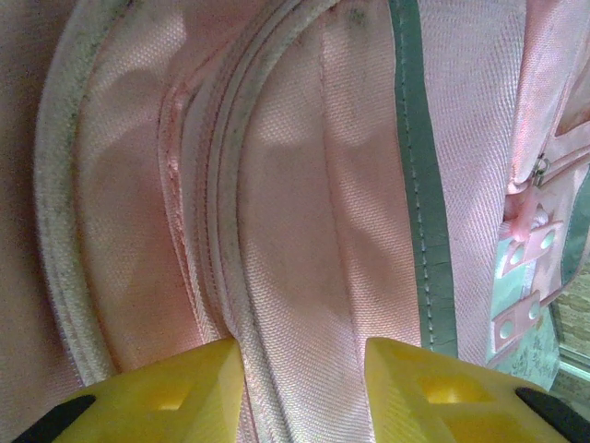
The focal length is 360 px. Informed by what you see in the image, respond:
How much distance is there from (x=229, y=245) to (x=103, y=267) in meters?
0.038

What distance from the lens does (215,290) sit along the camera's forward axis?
10.1cm

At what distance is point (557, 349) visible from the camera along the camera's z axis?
28.71 inches

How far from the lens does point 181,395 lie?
7.0 cm

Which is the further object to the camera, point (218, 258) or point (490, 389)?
point (218, 258)

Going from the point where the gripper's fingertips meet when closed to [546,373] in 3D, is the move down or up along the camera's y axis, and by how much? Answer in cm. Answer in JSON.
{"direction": "down", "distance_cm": 27.1}

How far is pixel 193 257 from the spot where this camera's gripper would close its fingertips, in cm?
4.0

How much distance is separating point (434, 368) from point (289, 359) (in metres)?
0.048

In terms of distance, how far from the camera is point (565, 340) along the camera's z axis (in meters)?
0.785

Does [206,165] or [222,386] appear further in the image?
[206,165]

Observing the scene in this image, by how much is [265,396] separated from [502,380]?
0.064m

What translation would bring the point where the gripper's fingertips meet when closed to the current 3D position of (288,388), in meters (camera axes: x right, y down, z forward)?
(-0.005, 0.016, 0.015)

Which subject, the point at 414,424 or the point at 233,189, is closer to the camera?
the point at 414,424

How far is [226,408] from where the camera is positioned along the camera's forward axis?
0.075 m

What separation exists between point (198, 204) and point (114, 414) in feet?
0.179

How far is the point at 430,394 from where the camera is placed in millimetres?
73

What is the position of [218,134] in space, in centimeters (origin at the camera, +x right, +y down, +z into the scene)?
(-2.2, -2.4, 9.8)

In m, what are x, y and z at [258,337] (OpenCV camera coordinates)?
(-0.011, 0.032, 0.100)

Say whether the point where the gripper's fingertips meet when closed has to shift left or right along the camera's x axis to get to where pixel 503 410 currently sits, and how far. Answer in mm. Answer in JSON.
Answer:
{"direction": "right", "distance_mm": 32}

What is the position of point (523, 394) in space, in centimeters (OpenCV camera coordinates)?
(4.0, 3.0, 6.3)

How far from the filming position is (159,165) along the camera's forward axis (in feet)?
0.357

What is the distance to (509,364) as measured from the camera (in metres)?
0.534

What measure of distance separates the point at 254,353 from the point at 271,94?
0.073 meters

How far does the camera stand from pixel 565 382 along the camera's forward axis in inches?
32.15

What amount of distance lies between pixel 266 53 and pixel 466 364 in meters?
0.093
